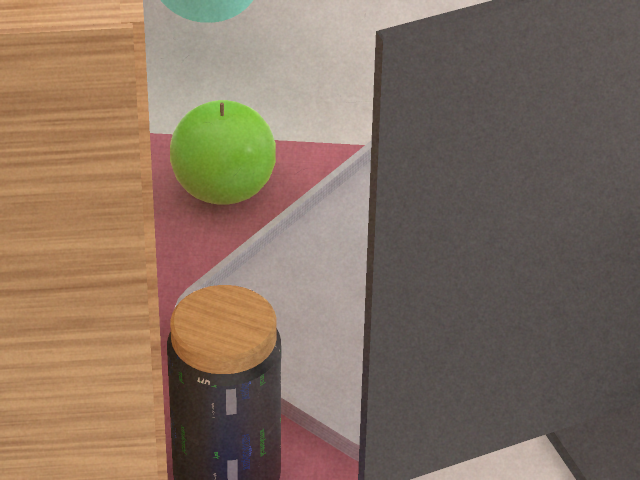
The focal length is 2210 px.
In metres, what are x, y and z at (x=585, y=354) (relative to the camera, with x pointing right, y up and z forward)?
(0.150, -0.065, 1.249)

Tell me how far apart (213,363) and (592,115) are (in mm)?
270

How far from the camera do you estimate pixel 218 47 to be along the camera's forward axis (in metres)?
1.667

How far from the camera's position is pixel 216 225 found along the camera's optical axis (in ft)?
4.999

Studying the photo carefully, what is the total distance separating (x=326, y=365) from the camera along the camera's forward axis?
4.675 feet

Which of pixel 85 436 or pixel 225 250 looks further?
pixel 225 250

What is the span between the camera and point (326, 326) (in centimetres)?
145.0

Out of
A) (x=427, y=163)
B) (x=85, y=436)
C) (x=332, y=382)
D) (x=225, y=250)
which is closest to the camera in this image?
(x=427, y=163)

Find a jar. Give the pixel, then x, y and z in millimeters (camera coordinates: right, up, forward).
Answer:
(225, 386), at (-54, -83, 1256)

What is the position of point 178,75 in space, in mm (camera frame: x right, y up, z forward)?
(-105, 122, 1642)

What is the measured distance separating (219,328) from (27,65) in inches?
11.10

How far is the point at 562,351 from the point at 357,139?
15.51 inches

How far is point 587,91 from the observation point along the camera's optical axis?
1.106 m

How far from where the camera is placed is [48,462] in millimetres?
1214

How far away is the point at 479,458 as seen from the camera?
4.509ft

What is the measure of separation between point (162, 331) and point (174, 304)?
2.6 cm

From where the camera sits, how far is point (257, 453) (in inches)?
51.37

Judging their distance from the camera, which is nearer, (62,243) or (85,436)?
(62,243)
